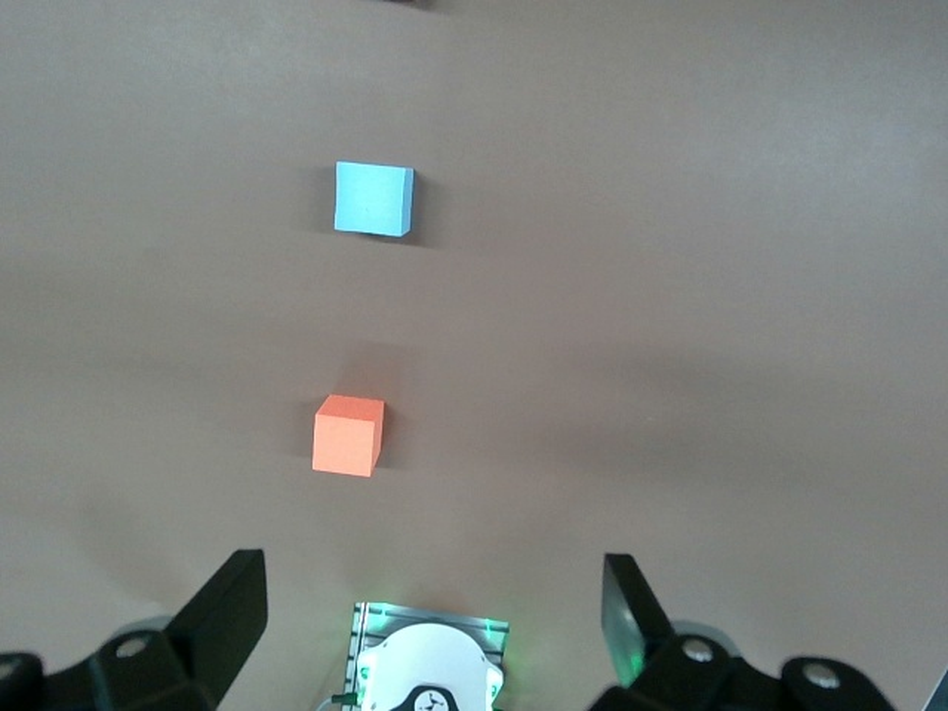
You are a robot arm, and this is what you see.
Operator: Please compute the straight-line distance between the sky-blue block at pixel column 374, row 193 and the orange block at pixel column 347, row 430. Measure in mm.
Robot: about 232 mm
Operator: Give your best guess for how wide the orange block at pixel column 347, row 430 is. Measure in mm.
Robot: about 65 mm
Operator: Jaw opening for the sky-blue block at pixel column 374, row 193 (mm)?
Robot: about 65 mm
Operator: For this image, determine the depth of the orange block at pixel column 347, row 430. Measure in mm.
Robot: about 575 mm
